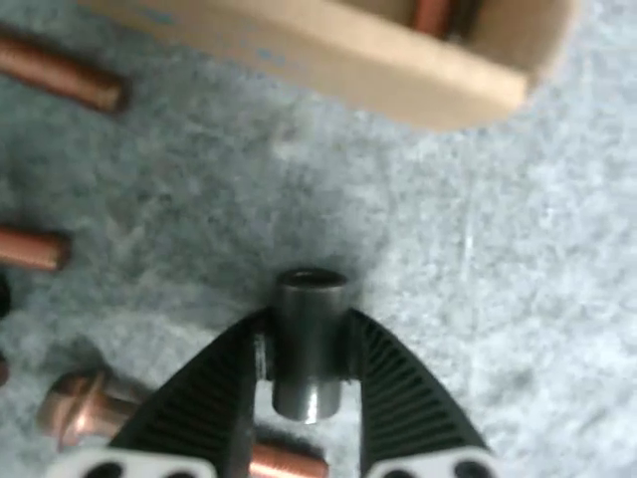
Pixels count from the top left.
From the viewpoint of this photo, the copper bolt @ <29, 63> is 100 mm away.
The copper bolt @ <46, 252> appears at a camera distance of 109 mm.
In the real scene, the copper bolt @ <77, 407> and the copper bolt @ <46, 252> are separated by 42 mm, point to point.
